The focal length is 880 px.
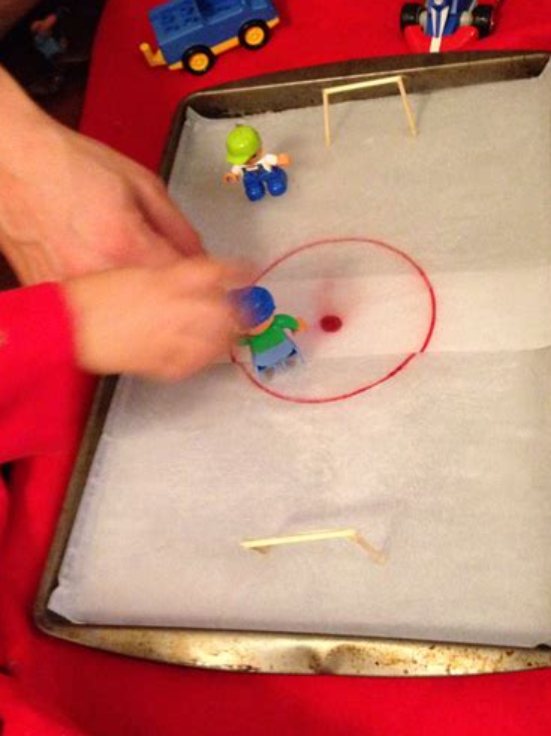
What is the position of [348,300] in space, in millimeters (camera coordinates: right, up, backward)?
(60, 56, -727)

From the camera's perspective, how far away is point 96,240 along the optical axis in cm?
56

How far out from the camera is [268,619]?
58 centimetres

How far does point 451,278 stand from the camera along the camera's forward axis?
0.71m

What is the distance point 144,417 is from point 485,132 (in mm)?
393

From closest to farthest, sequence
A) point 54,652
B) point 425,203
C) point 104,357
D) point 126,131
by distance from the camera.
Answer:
1. point 104,357
2. point 54,652
3. point 425,203
4. point 126,131

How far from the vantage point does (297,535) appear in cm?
58

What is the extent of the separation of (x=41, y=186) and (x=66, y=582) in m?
0.28

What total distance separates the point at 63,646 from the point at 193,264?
0.28 metres

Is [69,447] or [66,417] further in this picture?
[69,447]

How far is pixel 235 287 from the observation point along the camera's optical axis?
63 cm

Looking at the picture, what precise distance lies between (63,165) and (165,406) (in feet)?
0.71

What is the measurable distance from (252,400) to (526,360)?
211mm

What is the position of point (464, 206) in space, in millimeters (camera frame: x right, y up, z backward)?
(162, 138, -746)

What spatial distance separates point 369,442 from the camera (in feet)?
2.12

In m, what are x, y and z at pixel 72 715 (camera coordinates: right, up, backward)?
(-0.13, -0.23, -0.58)

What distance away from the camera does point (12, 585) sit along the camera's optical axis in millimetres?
629

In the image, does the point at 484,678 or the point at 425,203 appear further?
the point at 425,203

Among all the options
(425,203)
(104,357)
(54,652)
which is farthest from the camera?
(425,203)

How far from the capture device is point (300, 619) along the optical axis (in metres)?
0.58

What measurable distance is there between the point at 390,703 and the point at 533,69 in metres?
0.57

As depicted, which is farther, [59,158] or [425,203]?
[425,203]

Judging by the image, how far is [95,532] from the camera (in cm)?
65
